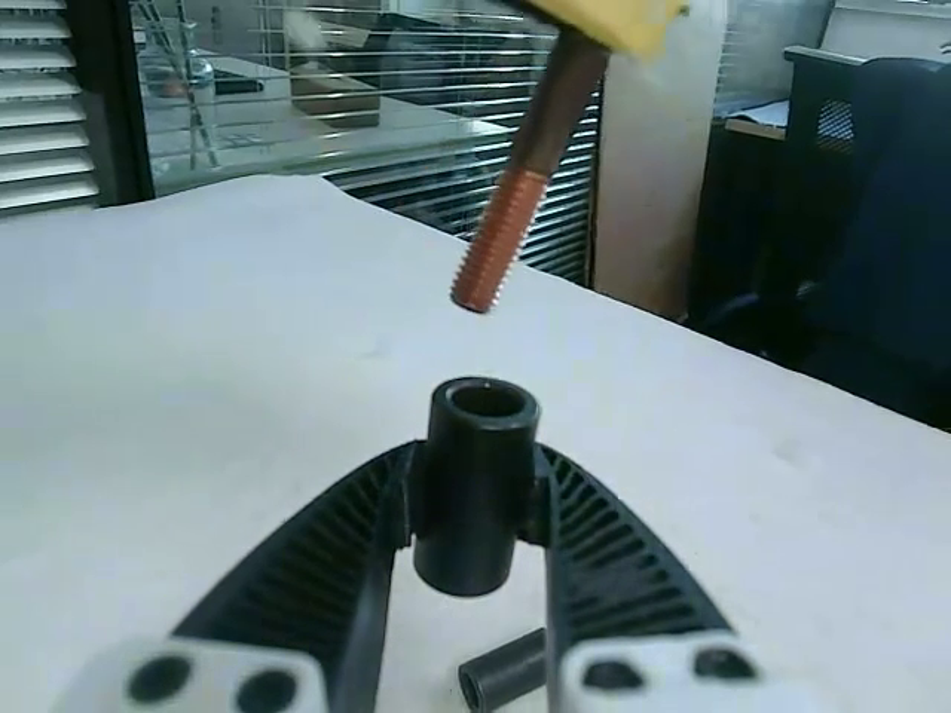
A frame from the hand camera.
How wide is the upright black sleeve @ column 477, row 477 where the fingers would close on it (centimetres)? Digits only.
2.3
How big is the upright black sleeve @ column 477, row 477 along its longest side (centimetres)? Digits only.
4.2
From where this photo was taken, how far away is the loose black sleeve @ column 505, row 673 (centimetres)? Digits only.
23.1
